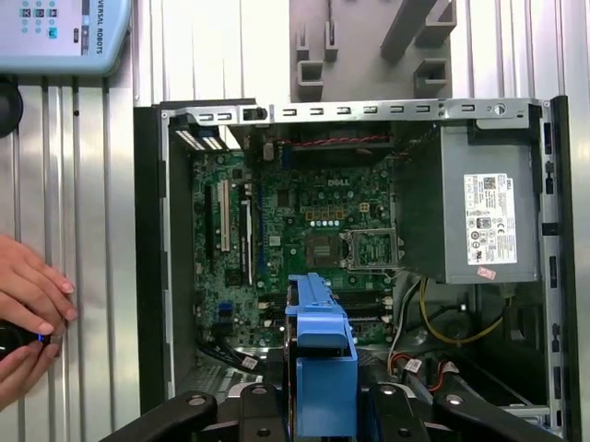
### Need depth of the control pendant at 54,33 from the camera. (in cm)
44.7 cm.

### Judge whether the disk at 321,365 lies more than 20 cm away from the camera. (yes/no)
No.

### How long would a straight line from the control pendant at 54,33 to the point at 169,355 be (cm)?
42.1 cm.

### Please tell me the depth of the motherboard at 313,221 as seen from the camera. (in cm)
44.7 cm.

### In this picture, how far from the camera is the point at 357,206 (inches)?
17.8 in.

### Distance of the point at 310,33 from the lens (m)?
0.470 m.

